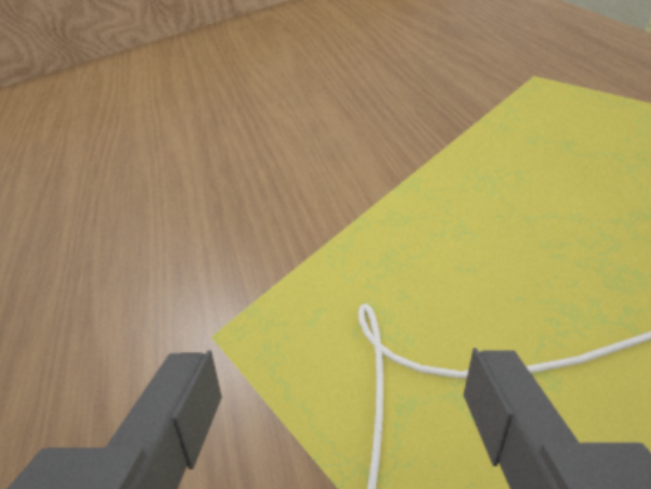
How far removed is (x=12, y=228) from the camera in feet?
1.262

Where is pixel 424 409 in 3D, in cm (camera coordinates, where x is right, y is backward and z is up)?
(5.6, -18.3, -9.2)

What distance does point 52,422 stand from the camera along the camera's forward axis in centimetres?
22.5

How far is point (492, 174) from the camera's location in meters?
0.301

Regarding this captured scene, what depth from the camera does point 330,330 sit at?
22.9 centimetres

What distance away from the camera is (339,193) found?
0.324 m

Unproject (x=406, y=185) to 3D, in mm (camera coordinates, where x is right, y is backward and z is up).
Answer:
(73, -313, 49)

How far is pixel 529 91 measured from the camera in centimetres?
37.5

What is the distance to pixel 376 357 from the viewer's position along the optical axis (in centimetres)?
20.6

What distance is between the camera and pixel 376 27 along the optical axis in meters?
0.564

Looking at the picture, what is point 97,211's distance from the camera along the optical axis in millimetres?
376

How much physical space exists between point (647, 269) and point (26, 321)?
452 millimetres

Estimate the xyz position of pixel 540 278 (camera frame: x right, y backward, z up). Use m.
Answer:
(0.143, -0.225, -0.024)
